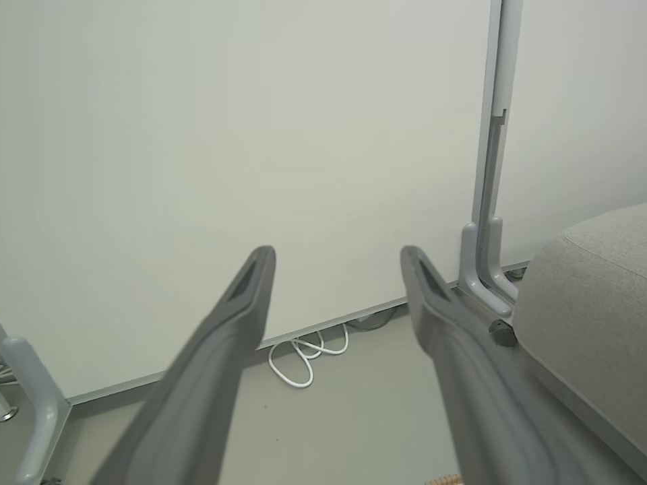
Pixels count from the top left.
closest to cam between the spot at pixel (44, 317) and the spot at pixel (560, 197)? the spot at pixel (44, 317)
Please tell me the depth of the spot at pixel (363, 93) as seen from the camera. 23.3 inches
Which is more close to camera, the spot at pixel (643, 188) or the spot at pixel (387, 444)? the spot at pixel (387, 444)
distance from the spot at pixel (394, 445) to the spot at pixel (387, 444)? 0.5 inches
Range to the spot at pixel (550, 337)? 20.3 inches
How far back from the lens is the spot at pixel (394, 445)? 23.1 inches
